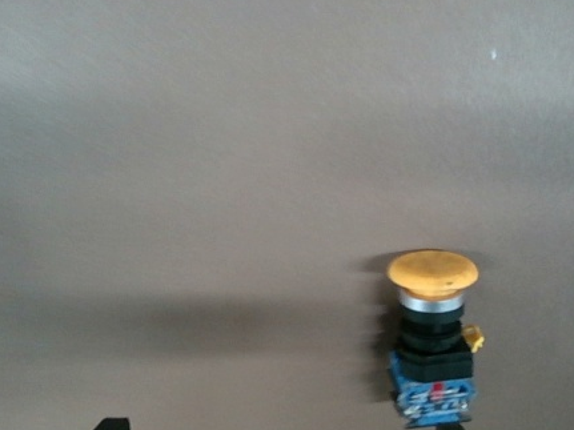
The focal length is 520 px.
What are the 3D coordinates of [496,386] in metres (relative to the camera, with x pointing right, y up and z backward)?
(0.109, -0.090, -0.257)

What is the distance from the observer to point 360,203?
237 mm

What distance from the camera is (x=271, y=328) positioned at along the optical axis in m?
0.249

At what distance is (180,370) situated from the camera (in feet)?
0.830

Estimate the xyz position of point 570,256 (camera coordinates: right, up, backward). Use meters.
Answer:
(0.139, -0.020, -0.244)

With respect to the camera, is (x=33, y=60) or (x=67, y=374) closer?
(x=33, y=60)

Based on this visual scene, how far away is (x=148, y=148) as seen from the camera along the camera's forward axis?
231 millimetres

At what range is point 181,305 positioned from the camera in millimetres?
246

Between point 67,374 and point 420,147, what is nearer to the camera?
point 420,147

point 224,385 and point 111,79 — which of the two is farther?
point 224,385

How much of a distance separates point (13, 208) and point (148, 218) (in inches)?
2.32

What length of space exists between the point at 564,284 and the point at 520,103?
9.2cm

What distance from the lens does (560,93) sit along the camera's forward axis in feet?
0.747

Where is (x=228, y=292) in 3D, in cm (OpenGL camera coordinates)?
(-2.8, -3.7, -24.5)

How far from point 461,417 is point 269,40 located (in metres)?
0.189

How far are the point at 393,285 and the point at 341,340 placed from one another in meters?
0.037

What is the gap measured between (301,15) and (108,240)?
0.426ft

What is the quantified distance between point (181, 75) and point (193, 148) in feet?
0.100

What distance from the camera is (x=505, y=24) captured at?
8.73 inches

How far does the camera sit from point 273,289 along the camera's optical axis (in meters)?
0.245

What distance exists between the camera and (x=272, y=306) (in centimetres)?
24.7
